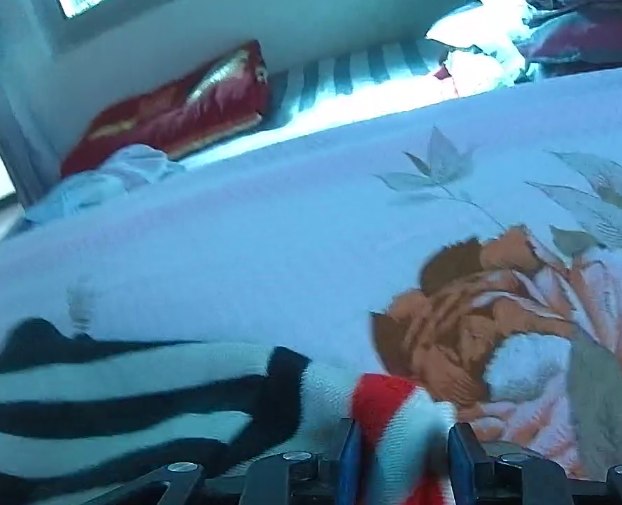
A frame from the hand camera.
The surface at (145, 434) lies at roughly 16.0 cm from the camera.
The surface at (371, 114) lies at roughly 111.9 cm from the camera.
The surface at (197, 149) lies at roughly 123.4 cm from the camera.
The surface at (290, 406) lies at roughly 14.9 cm from the camera.
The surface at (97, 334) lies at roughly 28.2 cm from the camera.
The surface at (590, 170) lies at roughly 24.3 cm from the camera.
